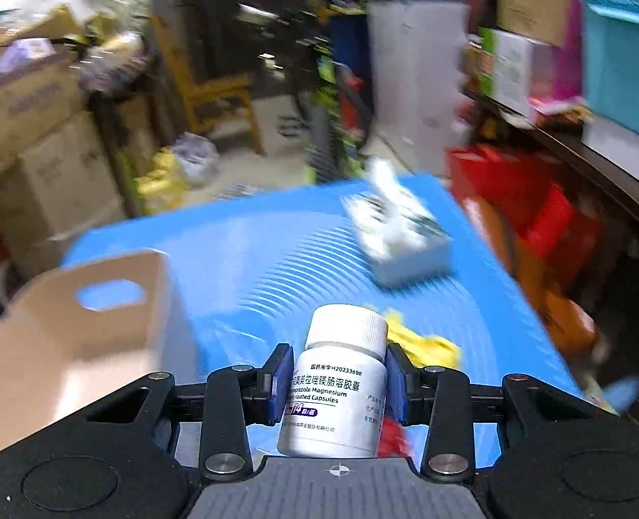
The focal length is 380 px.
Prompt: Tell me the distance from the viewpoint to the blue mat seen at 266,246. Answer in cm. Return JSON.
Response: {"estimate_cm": 53.3}

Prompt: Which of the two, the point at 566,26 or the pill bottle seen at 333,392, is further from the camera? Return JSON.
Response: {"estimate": "point at 566,26"}

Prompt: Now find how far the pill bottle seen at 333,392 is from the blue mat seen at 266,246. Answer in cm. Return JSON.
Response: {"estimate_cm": 43.1}

